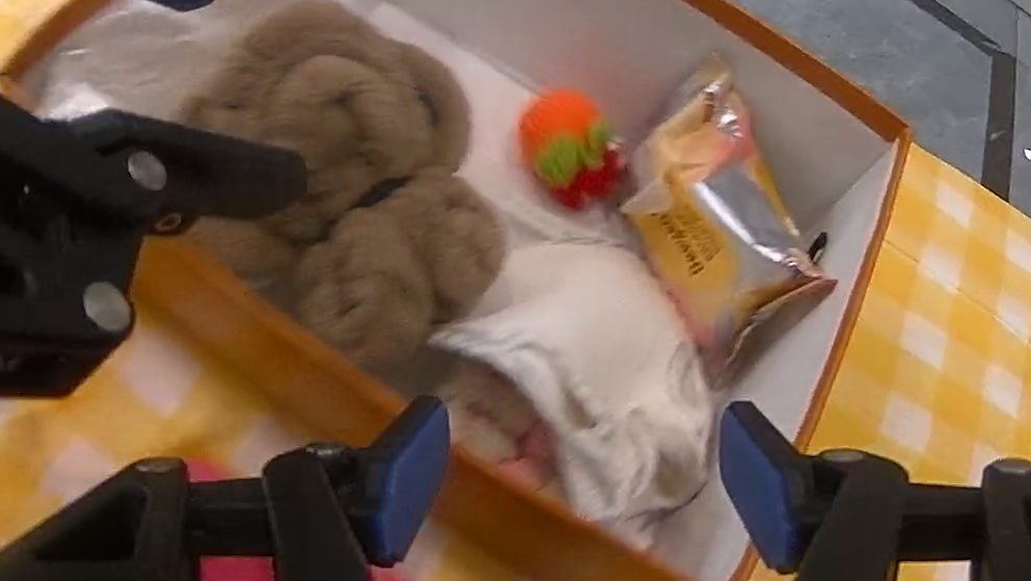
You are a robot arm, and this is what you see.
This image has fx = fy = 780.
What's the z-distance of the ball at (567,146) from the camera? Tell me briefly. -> The camera is 352 mm from the ball at (567,146).
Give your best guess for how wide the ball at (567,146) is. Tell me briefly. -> 43 mm or so.
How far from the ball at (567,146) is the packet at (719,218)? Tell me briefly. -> I get 82 mm.
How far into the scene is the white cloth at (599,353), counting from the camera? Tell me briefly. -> Close to 266 mm.
